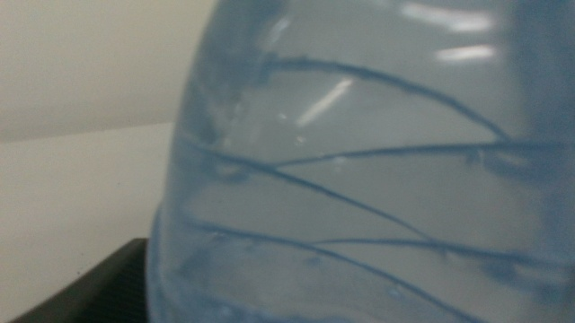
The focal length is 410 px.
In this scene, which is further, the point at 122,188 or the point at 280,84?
the point at 280,84

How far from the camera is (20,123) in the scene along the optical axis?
0.294 meters

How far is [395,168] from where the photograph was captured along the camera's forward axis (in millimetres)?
280

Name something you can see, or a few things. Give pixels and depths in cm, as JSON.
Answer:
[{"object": "bottle", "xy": [377, 170], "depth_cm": 27.5}]

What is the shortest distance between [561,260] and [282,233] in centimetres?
14.4

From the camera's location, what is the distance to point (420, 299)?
0.180 metres

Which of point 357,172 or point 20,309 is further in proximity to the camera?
point 357,172

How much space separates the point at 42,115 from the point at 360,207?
9.28 inches

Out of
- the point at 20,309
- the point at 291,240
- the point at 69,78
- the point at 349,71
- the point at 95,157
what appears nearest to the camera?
the point at 20,309

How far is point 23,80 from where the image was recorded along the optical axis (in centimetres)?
27.7

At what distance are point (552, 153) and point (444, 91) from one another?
0.091 metres

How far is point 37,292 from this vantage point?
0.574ft

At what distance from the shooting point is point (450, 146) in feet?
0.968

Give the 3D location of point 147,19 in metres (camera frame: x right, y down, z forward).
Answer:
(-0.098, -0.099, 0.280)

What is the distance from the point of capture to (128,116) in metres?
0.318

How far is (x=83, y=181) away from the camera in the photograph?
0.232 m

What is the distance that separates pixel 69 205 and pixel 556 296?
24.3 cm

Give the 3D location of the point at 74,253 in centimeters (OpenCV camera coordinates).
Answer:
(-10.2, 4.2, 19.1)
